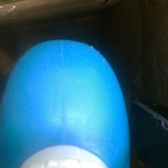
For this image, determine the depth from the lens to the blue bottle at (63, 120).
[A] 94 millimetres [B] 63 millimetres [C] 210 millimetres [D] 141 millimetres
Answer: B
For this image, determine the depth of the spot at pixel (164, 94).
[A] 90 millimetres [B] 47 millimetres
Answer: A
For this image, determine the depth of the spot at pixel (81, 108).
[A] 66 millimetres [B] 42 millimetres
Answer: A
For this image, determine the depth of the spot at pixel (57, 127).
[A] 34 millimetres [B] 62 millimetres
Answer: B
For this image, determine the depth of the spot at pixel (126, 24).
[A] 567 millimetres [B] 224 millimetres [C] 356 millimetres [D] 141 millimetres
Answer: D
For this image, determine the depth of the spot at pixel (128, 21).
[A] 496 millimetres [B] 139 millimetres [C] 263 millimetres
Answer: B
